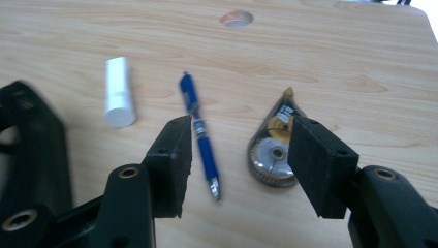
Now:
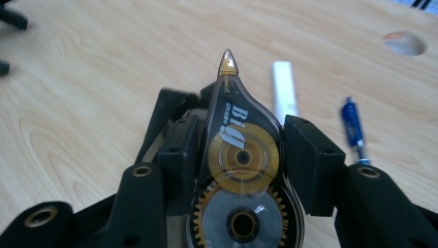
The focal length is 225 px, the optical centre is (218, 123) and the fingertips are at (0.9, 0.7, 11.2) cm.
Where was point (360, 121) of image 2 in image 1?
[195, 89]
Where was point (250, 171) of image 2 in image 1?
out of view
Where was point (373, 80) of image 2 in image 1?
[210, 53]
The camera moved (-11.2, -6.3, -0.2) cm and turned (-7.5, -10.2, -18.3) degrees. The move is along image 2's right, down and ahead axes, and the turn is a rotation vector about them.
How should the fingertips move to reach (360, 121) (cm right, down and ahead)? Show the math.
Match in image 1: (195, 89)
Lens distortion: small
Without the rotation = (195, 89) rotated by (7.5, 10.2, 18.3) degrees = (251, 59)
Shift in x = 251 − 360 = -109 px
Pixels from centre = 251 − 218 = 33 px
Depth = (focal length × move right − pixels from centre × move ahead) / shift = (225 × (-11.2) − 33 × (-0.2)) / (-109) = (-2520 − (-6.6)) / (-109) = -2513.4 / (-109) = 23.1 cm
Right of the camera = (x − centre x) × depth / focal length = (360 − 218) × 23.1 / 225 = 14.6 cm
Down from the camera = (y − centre y) × depth / focal length = (121 − 123) × 23.1 / 225 = -0.2 cm
From the fingertips = (right, down, depth) − fingertips = (14.6, -0.2, 23.1) − (0.9, 0.7, 11.2) = (13.7, -0.9, 11.9) cm
Would closing now pinch that exact spot? no
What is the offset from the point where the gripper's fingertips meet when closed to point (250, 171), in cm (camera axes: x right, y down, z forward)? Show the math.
Match in image 1: out of view, so can't triangulate
Depth by eye ≈ 9.0 cm
Right of the camera = (x − centre x) × depth / focal length = (250 − 218) × 9.0 / 225 = 1.3 cm
Down from the camera = (y − centre y) × depth / focal length = (171 − 123) × 9.0 / 225 = 1.9 cm
From the fingertips = (right, down, depth) − fingertips = (1.3, 1.9, 9.0) − (0.9, 0.7, 11.2) = (0.4, 1.2, -2.2) cm
Would closing now pinch that exact spot? yes
